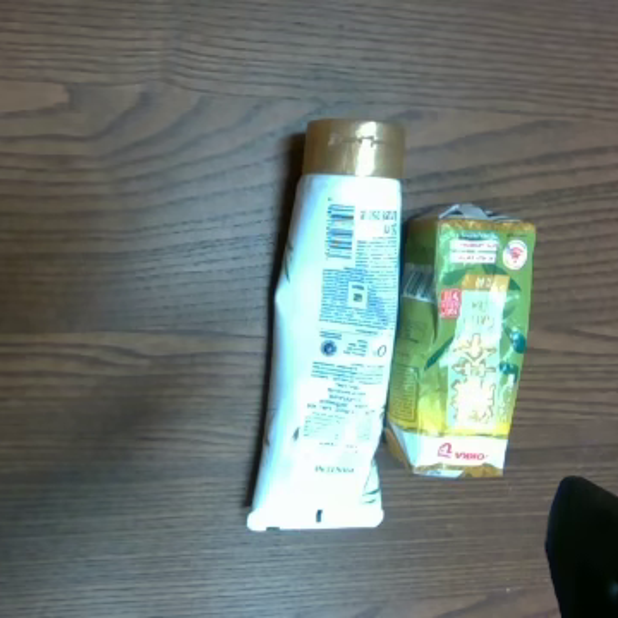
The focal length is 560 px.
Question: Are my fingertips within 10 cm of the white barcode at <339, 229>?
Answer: No.

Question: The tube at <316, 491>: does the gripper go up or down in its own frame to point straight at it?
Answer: Down.

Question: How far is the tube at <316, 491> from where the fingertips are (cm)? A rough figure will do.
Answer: 20 cm.

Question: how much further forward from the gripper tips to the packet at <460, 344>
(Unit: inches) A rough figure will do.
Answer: 6 in.

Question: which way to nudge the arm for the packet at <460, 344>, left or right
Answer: Right.

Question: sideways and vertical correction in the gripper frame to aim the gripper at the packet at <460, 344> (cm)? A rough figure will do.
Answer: 10 cm right / 6 cm down.

